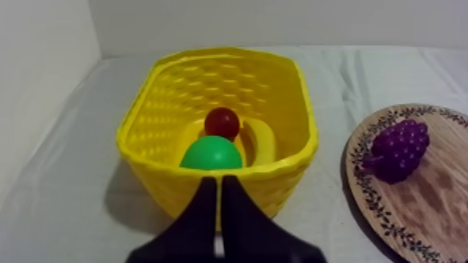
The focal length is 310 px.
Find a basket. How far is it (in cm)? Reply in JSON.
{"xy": [151, 108], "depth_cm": 36.8}
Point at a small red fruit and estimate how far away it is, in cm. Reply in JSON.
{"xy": [222, 120], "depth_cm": 39.6}
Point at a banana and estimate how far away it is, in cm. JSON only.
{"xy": [262, 141], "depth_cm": 38.7}
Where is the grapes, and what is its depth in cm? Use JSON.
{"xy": [398, 149], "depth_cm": 30.5}
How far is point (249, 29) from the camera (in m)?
0.647
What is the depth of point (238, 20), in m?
0.639
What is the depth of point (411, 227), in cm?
26.2
